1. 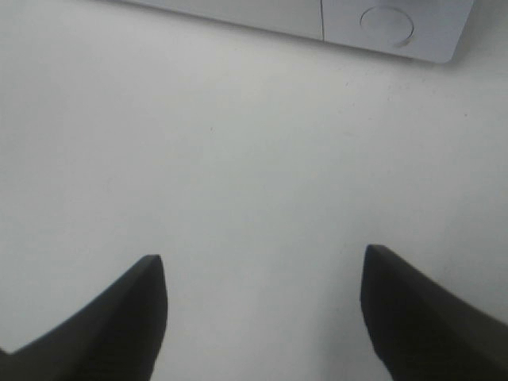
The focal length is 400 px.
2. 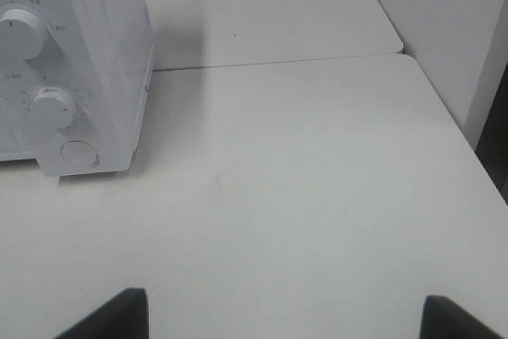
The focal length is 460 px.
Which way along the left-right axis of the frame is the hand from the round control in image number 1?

left

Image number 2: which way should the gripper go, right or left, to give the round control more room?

right

